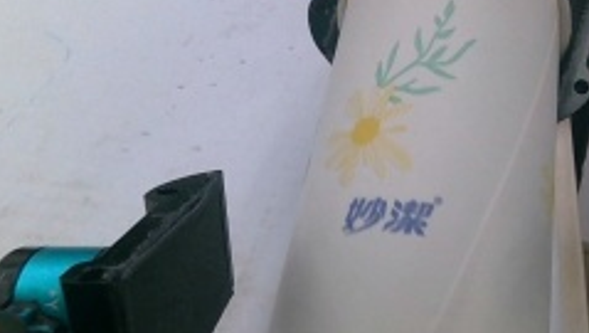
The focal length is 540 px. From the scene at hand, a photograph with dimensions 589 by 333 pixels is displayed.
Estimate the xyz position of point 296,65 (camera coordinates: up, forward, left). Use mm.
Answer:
(64, 350, -3)

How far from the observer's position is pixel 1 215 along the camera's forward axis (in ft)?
0.92

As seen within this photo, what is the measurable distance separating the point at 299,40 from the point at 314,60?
0.02 meters

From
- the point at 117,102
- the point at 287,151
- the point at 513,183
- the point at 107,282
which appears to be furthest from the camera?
the point at 117,102

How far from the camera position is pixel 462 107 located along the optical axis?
0.339 feet

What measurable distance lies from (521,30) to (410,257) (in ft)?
0.19

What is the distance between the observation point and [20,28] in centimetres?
39.3

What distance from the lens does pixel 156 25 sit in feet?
1.27

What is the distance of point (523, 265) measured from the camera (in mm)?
95

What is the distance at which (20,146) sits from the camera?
314 millimetres

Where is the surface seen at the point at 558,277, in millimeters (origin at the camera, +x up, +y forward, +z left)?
(-51, 231, -122)

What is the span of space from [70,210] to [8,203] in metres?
0.03

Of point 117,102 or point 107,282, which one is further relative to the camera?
point 117,102

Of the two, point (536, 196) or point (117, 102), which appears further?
point (117, 102)

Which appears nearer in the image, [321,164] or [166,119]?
[321,164]

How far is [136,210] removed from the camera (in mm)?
276

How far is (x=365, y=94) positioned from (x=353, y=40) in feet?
0.06

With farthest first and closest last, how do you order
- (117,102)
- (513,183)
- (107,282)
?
(117,102) → (513,183) → (107,282)

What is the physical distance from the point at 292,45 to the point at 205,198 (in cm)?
27.8

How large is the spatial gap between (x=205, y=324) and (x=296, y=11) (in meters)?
0.33

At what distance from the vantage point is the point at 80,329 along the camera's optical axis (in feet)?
0.24

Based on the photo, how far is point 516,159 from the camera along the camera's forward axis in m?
0.10

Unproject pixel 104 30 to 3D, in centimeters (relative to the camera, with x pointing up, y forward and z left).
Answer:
(9.0, 38.7, 12.3)
